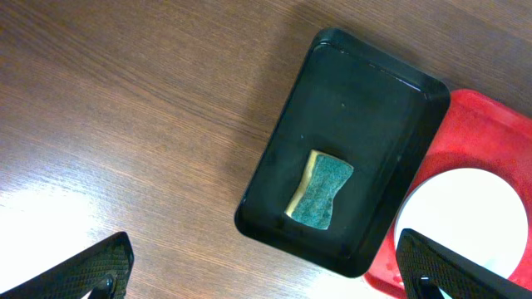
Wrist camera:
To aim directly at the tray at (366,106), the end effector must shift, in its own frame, down.
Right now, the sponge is 25.4 centimetres from the gripper tips.
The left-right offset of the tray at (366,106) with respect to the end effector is 13.5 centimetres right.
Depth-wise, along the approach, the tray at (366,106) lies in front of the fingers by 28.0 centimetres.
